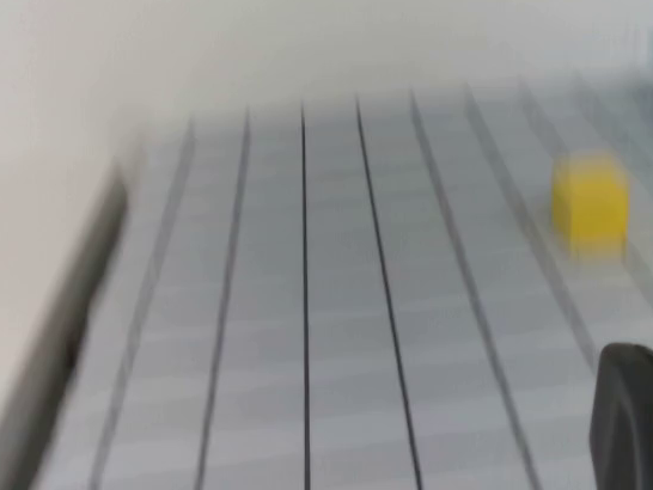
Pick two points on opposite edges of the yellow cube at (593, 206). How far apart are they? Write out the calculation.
Actual span ≈ 4.7 cm
Edge pixels: (551, 206), (629, 206)
Span in the image = 629 − 551 = 78 px
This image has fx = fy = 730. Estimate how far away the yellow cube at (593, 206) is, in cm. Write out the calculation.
Depth = focal length × actual span ÷ span in the image = 730 × 4.7 ÷ 78 = 44.0 cm
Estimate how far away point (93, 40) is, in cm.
62.4
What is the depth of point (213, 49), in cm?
63.5
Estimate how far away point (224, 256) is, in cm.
48.1
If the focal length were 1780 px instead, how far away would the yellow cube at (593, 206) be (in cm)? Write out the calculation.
Depth = focal length × actual span ÷ span in the image = 1780 × 4.7 ÷ 78 = 107.3 cm
